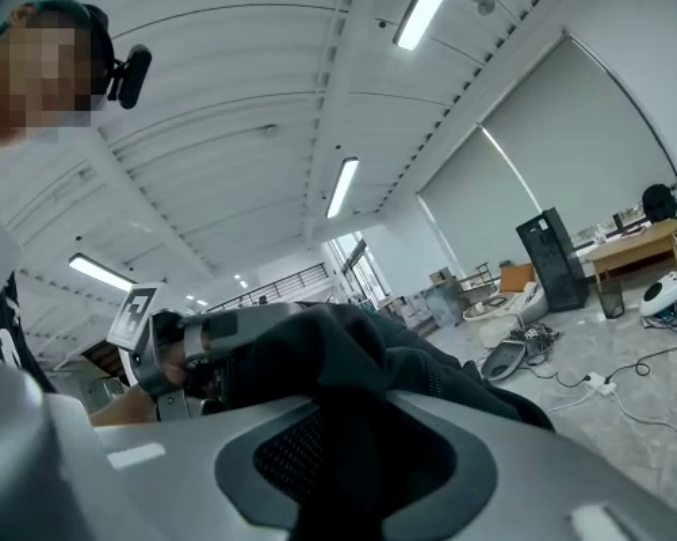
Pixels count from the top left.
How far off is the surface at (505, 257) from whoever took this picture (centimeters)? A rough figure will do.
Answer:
~258 centimeters.
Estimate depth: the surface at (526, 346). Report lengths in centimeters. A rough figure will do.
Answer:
~123 centimeters.
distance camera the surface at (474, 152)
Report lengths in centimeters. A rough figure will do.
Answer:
~249 centimeters.
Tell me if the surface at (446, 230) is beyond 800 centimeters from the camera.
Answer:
No.
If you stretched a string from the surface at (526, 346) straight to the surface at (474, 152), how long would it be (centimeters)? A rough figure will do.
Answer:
~278 centimeters.
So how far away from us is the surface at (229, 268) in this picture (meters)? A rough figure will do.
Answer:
~3.70 meters.
